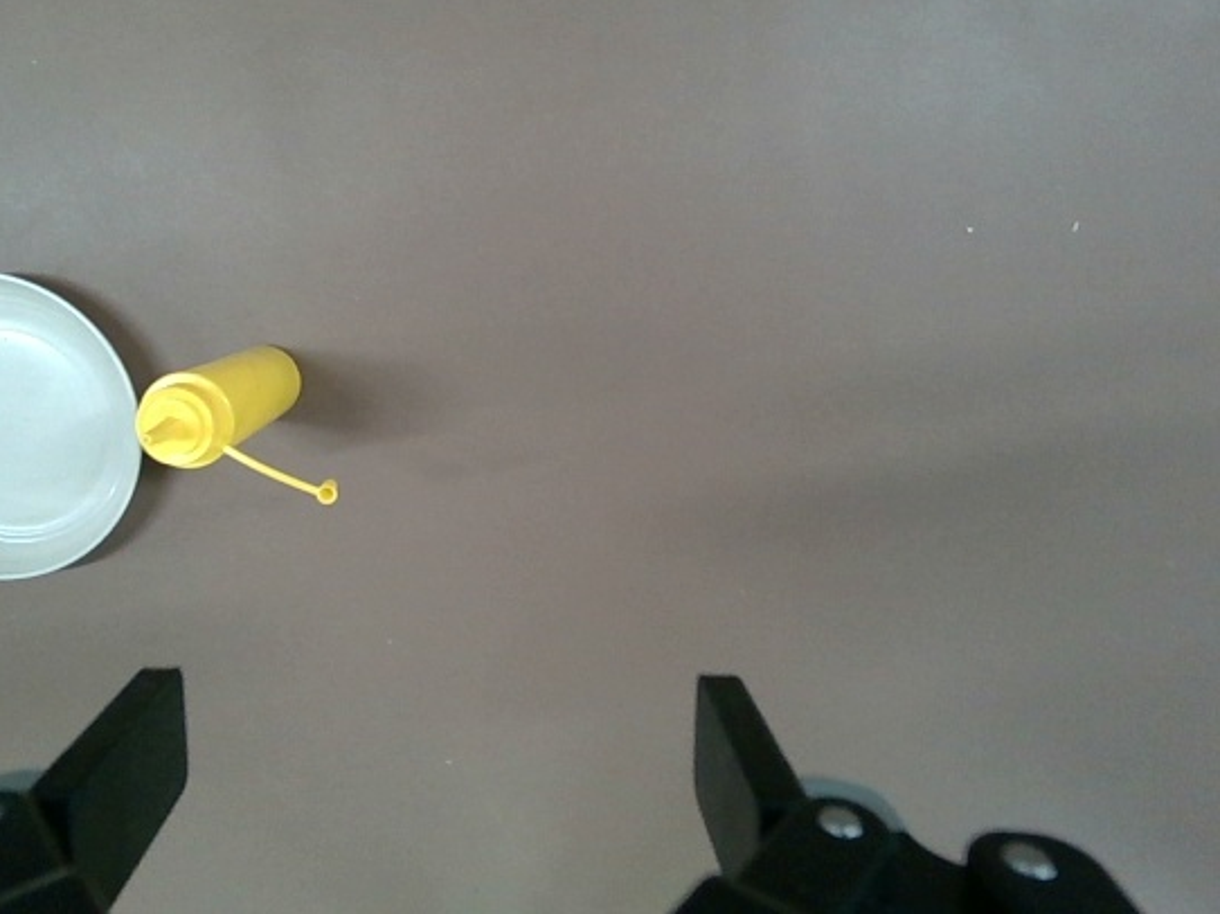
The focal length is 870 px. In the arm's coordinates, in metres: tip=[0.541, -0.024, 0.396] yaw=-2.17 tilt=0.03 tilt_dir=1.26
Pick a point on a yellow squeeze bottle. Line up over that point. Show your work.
Yellow squeeze bottle: pixel (196, 413)
Spot straight below the gripper: (503, 393)
Error right in the image ≈ -0.142 m
Error up in the image ≈ 0.012 m, after correcting for the viewing angle (in raw pixels, the point is below the landing spot)
Image right, in the arm's axes = (cos(yaw), sin(yaw)) = (cos(-2.17), sin(-2.17)) = (-0.564, -0.826)
Image up, in the arm's axes = (-sin(yaw), cos(yaw)) = (0.826, -0.564)
Move = error right × image right + error up × image up = -0.142 × (-0.564, -0.826) + 0.012 × (0.826, -0.564) = (0.090, 0.111) m
Target = tip + move = (0.541, -0.024) + (0.090, 0.111) = (0.631, 0.087) m
Length of the move = √(0.090² + 0.111²) = 0.143 m
Lined up before the move (within 0.02 m)? 0.143 ≥ 0.02, so no
